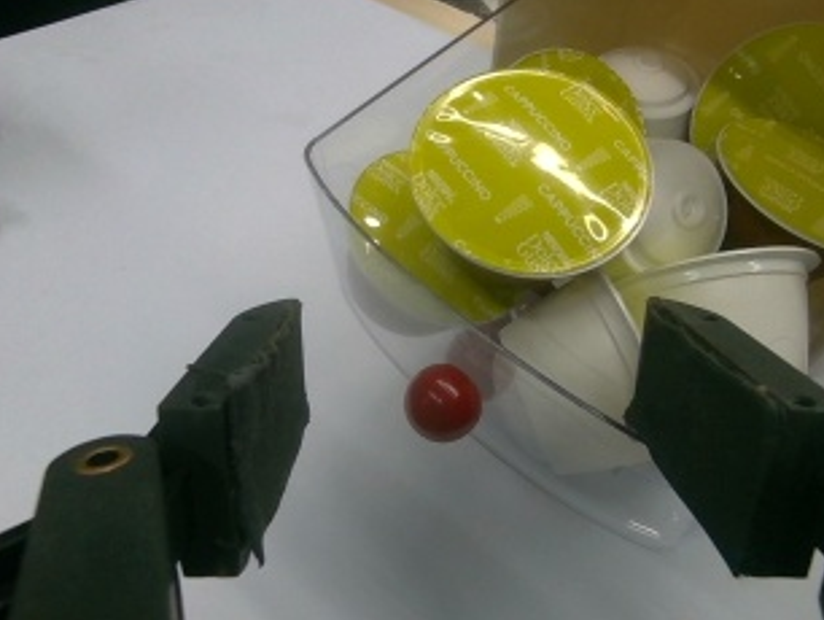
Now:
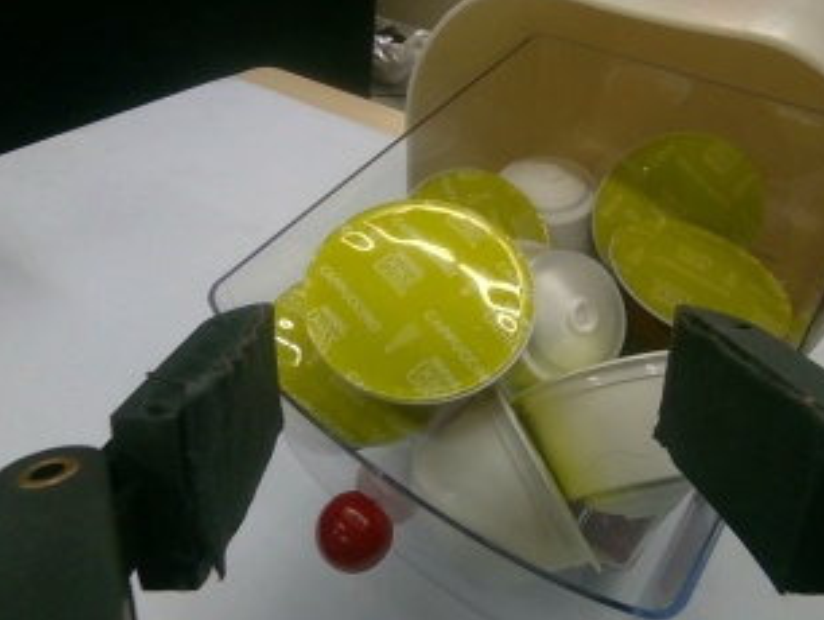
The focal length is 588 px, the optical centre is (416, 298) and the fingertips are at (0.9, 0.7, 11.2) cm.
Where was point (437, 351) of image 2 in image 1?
[549, 226]
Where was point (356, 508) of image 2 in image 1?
[447, 380]
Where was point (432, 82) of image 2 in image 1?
out of view
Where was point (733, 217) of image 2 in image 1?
out of view
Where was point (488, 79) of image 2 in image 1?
out of view
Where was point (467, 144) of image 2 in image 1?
[556, 29]
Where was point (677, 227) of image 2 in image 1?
[786, 129]
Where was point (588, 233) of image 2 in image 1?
[685, 131]
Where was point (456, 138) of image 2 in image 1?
[545, 23]
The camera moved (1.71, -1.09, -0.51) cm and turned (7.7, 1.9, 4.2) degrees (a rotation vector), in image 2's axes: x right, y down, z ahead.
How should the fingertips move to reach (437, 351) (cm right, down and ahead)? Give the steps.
Same point in image 1: (549, 226)
Lens distortion: small
With the camera's turn undone = (549, 226) rotated by (-7.7, -1.9, -4.2) degrees = (525, 297)
Shift in x = 525 - 437 = 88 px
Pixels from centre = 525 - 416 = 109 px
Depth = (focal length * move right - pixels from centre * move ahead) / shift = (588 * 1.71 - 109 * (-0.51)) / 88 = (1005.48 - (-55.59)) / 88 = 1061.07 / 88 = 12.1 cm
Right of the camera = (x - centre x) * depth / focal length = (437 - 416) * 12.1 / 588 = 0.4 cm
Down from the camera = (y - centre y) * depth / focal length = (351 - 298) * 12.1 / 588 = 1.1 cm
Offset = (right, down, depth) - fingertips = (0.4, 1.1, 12.1) - (0.9, 0.7, 11.2) = (-0.5, 0.4, 0.9) cm
Between the fingers? maybe
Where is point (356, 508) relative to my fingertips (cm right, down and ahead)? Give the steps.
Same point in image 1: (447, 380)
Lens distortion: small
With the camera's turn undone = (447, 380) rotated by (-7.7, -1.9, -4.2) degrees = (437, 460)
Shift in x = 437 - 356 = 81 px
Pixels from centre = 437 - 416 = 21 px
Depth = (focal length * move right - pixels from centre * move ahead) / shift = (588 * 1.71 - 21 * (-0.51)) / 81 = (1005.48 - (-10.71)) / 81 = 1016.19 / 81 = 12.5 cm
Right of the camera = (x - centre x) * depth / focal length = (356 - 416) * 12.5 / 588 = -1.3 cm
Down from the camera = (y - centre y) * depth / focal length = (508 - 298) * 12.5 / 588 = 4.5 cm
Offset = (right, down, depth) - fingertips = (-1.3, 4.5, 12.5) - (0.9, 0.7, 11.2) = (-2.2, 3.8, 1.3) cm
Between the fingers? no
